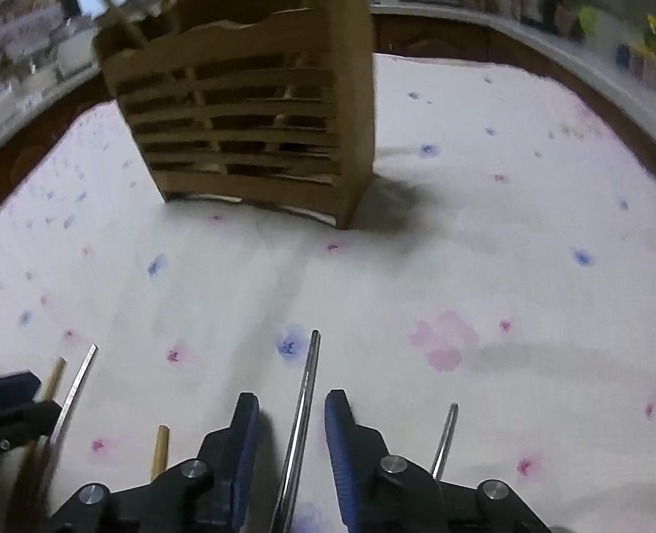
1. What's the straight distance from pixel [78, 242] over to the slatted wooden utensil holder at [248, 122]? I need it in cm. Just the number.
16.5
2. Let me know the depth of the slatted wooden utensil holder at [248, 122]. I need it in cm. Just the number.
16.7
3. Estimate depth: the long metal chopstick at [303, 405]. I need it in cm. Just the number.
12.4
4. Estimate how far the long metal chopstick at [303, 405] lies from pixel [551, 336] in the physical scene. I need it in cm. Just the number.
11.8
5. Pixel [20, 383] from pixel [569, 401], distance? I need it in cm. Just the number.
26.2
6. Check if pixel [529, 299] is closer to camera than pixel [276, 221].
Yes
